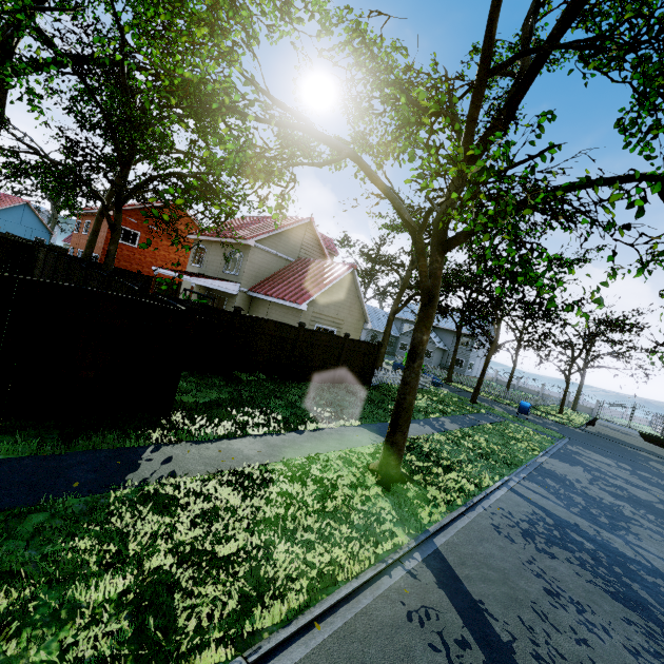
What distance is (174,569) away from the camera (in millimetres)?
3782

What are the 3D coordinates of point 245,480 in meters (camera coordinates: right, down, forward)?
(-1.51, 2.58, 5.86)

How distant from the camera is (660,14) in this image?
197 inches

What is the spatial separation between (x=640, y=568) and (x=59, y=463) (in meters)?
11.0

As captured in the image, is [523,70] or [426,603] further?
[523,70]

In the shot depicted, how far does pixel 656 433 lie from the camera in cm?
4717

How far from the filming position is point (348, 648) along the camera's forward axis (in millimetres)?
3537

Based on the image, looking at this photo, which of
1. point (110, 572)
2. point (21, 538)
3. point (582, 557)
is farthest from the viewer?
point (582, 557)

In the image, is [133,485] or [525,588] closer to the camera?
[133,485]

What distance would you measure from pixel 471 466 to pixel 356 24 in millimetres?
11320

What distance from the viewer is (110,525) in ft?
13.5

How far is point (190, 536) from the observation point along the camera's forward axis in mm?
4301

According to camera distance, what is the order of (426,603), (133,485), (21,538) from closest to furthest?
1. (21,538)
2. (426,603)
3. (133,485)

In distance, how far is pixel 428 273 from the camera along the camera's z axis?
294 inches

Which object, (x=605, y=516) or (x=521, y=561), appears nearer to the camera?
(x=521, y=561)

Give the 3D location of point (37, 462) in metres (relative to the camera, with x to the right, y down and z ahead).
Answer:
(-4.24, 1.87, 4.84)

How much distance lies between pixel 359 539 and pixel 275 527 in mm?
1382

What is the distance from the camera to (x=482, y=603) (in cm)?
473

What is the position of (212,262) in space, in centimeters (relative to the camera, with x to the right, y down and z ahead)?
(-861, -495, 2421)

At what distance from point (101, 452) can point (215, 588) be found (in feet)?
10.5

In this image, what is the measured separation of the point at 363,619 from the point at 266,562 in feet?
4.31

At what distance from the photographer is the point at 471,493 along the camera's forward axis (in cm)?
837

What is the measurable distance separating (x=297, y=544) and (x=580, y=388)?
52168 millimetres
